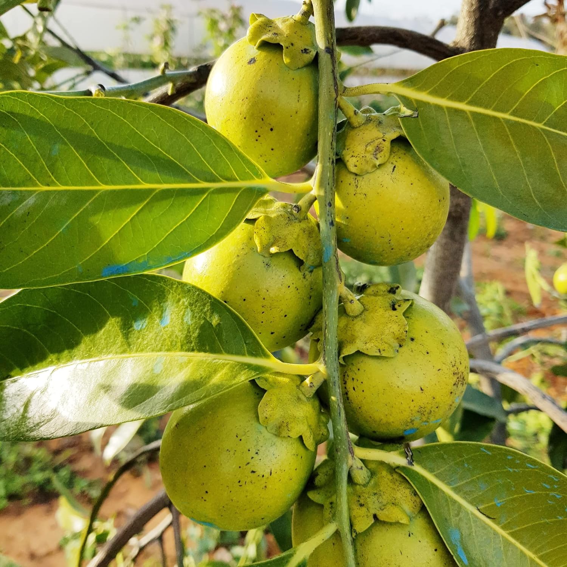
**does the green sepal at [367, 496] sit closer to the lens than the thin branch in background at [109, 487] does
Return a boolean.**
True

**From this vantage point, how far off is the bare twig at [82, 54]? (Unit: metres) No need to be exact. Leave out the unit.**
0.51

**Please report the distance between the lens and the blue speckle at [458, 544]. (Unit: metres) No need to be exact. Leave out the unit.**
0.27

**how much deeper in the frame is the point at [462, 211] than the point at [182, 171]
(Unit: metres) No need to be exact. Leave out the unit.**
0.15

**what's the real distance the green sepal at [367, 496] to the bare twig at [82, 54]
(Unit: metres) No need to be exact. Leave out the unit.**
0.36

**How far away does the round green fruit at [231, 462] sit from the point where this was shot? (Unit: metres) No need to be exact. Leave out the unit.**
0.27

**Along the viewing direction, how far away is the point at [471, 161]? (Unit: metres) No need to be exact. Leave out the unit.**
0.28

